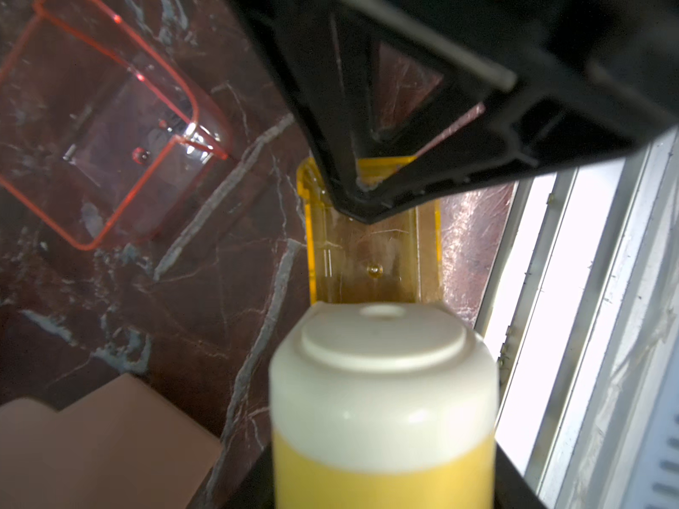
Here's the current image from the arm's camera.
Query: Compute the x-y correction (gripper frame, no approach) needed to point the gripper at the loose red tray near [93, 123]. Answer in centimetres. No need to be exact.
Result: Shift 12 cm to the left and 8 cm up.
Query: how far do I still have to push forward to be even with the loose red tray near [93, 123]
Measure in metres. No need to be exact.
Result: The loose red tray near [93, 123]: 0.06 m.
